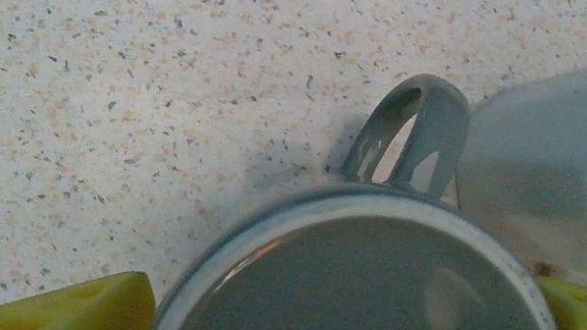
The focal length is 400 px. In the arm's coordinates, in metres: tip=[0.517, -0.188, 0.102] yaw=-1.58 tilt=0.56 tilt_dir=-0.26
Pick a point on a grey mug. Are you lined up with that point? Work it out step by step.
Grey mug: at (356, 316)
Where the gripper would land: (331, 296)
Offset right in the picture ≈ 0.001 m
Offset up in the picture ≈ 0.004 m
Picture right, in the arm's axes = (cos(yaw), sin(yaw)) = (cos(-1.58), sin(-1.58)) = (-0.009, -1.000)
Picture up, in the arm's axes = (-sin(yaw), cos(yaw)) = (1.000, -0.009)
Move = offset right × picture right + offset up × picture up = 0.001 × (-0.009, -1.000) + 0.004 × (1.000, -0.009) = (0.004, -0.001) m
Target = tip + move = (0.517, -0.188) + (0.004, -0.001) = (0.521, -0.189) m
Length of the move = √(0.004² + (-0.001)²) = 0.004 m
Lined up (within 0.02 m)? 0.004 < 0.02, so yes
